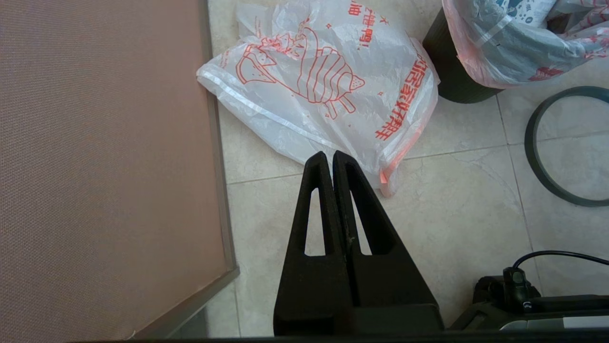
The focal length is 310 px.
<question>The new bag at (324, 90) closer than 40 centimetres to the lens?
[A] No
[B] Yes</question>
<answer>A</answer>
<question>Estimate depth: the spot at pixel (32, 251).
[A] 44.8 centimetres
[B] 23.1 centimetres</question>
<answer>B</answer>
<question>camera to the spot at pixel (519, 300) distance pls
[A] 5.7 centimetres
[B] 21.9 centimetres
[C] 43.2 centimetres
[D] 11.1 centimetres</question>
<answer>C</answer>
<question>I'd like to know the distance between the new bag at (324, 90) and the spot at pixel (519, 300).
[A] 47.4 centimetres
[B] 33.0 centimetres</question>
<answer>A</answer>
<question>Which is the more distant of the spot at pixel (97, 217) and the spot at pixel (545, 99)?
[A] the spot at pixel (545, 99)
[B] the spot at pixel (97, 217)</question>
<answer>A</answer>
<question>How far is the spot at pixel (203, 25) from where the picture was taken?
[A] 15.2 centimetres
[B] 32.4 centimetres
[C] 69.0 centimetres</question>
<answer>C</answer>
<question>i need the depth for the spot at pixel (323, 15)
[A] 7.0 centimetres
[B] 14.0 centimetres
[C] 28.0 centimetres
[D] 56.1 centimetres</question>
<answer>D</answer>
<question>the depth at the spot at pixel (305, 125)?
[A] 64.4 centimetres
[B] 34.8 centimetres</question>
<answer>A</answer>
